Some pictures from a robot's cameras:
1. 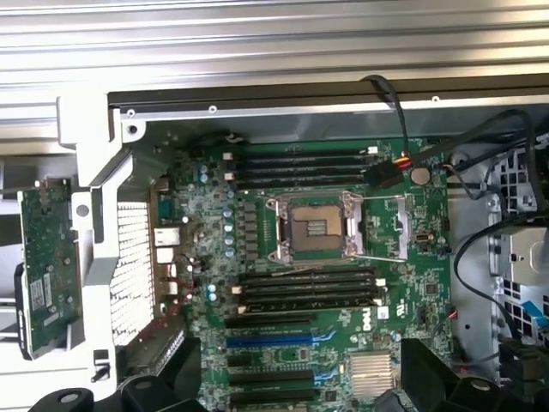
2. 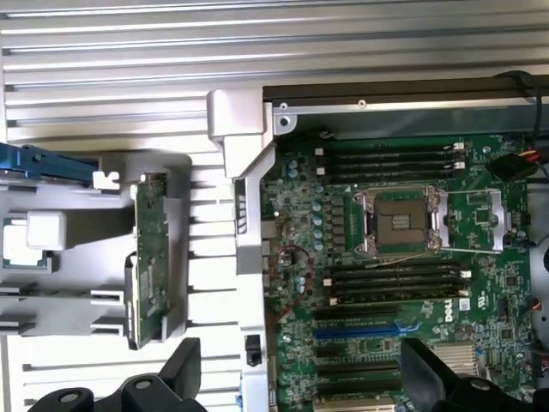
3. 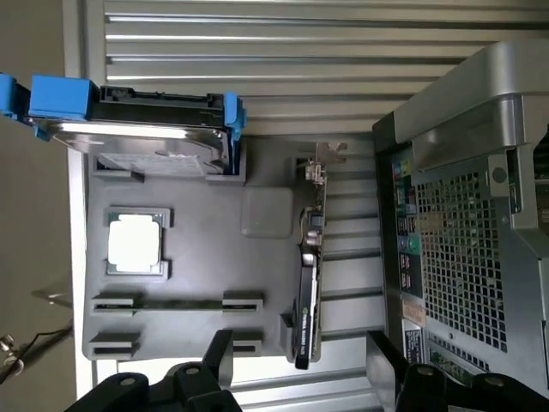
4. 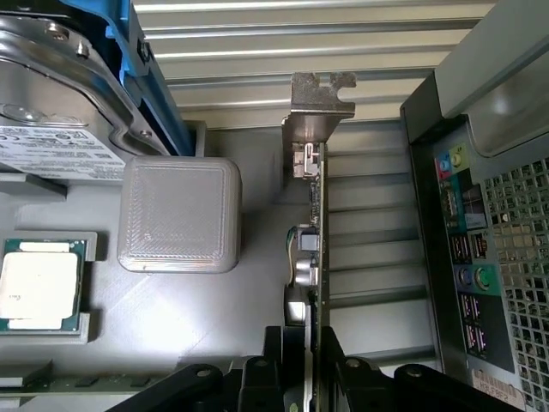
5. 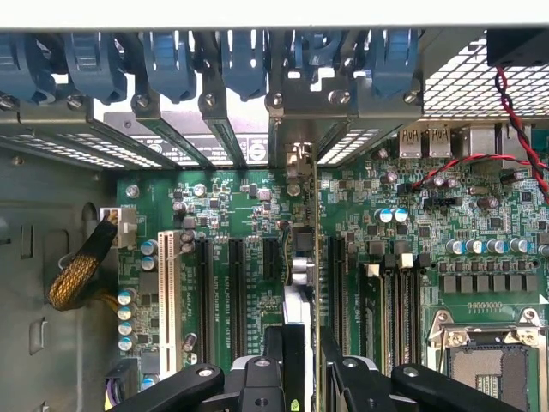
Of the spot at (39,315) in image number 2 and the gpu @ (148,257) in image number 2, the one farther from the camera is the spot at (39,315) in image number 2.
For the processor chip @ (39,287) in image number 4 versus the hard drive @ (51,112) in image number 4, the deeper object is the processor chip.
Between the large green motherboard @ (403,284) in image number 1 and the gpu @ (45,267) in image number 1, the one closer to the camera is the gpu.
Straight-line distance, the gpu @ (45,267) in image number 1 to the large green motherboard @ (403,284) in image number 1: 35.2 centimetres.
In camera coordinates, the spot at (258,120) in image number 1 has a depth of 22.2 centimetres.
